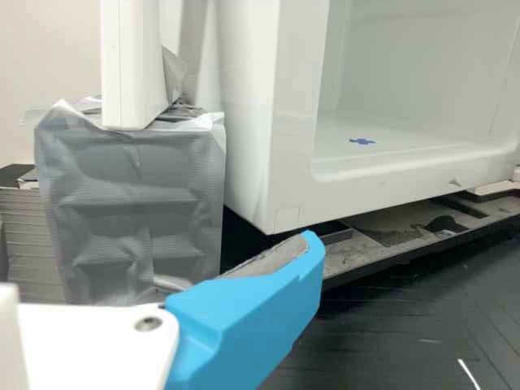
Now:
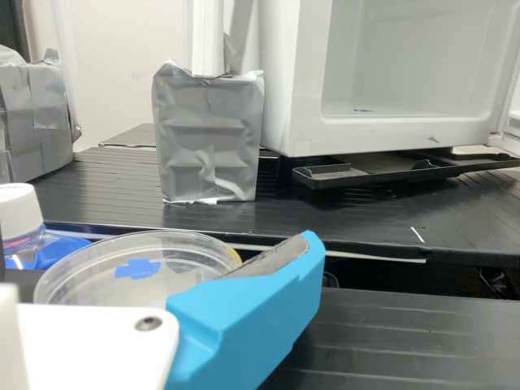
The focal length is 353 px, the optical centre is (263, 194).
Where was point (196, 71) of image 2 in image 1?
[109, 119]
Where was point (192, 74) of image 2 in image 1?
[103, 125]
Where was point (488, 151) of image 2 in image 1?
[512, 186]
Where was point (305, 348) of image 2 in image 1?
out of view
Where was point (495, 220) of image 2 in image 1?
out of view
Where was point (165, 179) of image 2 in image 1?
[71, 284]
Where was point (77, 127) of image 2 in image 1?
out of view
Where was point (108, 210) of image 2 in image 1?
out of view
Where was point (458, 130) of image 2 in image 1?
[483, 167]
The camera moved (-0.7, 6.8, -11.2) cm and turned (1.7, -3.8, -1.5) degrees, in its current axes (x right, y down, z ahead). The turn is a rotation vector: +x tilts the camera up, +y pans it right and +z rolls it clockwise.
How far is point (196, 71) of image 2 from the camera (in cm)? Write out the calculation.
In image 1: (109, 119)
Lens distortion: small
With the camera's turn undone = (109, 119) rotated by (-1.7, 3.8, 1.5) degrees = (139, 128)
Parallax in x = 139 - 196 = -57 px
Pixels from centre = 139 - 263 = -124 px
Depth = (focal length * move right - pixels from centre * move ahead) / parallax = (353 * (-0.7) - (-124) * (-11.2)) / (-57) = (-247.1 - 1388.8) / (-57) = -1635.9 / (-57) = 28.7 cm
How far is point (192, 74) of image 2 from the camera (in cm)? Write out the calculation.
In image 1: (103, 125)
Lens distortion: small
With the camera's turn undone = (103, 125) rotated by (-1.7, 3.8, 1.5) degrees = (133, 134)
Parallax in y = 134 - 74 = 60 px
Pixels from centre = 134 - 194 = -60 px
Depth = (focal length * move down - pixels from centre * move ahead) / parallax = (353 * 6.8 - (-60) * (-11.2)) / 60 = (2400.4 - 672) / 60 = 1728.4 / 60 = 28.8 cm
